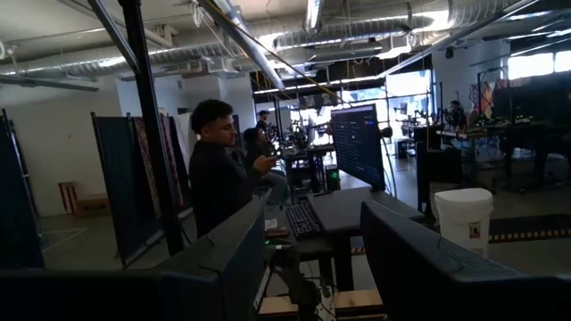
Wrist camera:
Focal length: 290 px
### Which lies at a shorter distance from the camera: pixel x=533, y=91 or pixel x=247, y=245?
Comparing pixel x=533, y=91 and pixel x=247, y=245, the smaller distance from the camera belongs to pixel x=247, y=245.

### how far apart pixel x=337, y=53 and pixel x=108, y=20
The distance of pixel x=337, y=53 from pixel x=108, y=20 is about 5.29 metres.

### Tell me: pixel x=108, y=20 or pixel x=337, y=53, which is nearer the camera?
Of pixel x=108, y=20 and pixel x=337, y=53, nearest the camera position is pixel x=108, y=20.

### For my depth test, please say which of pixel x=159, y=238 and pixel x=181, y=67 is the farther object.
Between pixel x=159, y=238 and pixel x=181, y=67, the one lying at greater depth is pixel x=181, y=67.

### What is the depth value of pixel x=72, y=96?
In camera coordinates, pixel x=72, y=96 has a depth of 4.80 metres.

